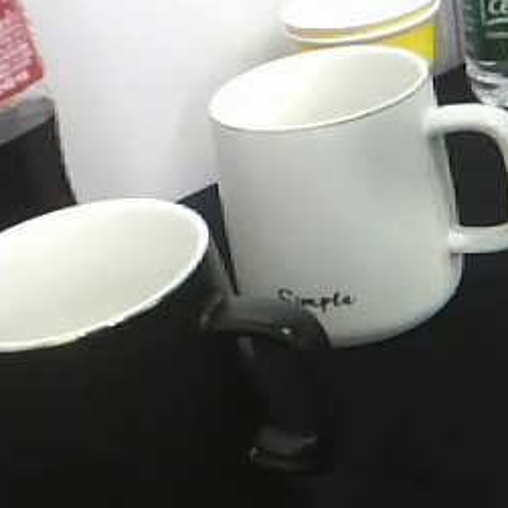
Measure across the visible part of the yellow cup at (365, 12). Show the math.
Real size ≈ 7.3 cm
Edges: (287, 4), (440, 20)
Size in the image = √((440 - 287)² + (20 - 4)²) = 154 px
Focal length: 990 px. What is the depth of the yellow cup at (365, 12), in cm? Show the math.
Distance from the camera = focal length · real size / size in the image = 990 · 7.3 / 154 = 46.9 cm
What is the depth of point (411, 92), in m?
0.336
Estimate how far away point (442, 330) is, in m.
0.355
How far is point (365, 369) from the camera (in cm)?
34.5
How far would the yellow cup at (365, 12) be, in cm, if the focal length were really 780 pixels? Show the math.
Distance from the camera = focal length · real size / size in the image = 780 · 7.3 / 154 = 37.0 cm
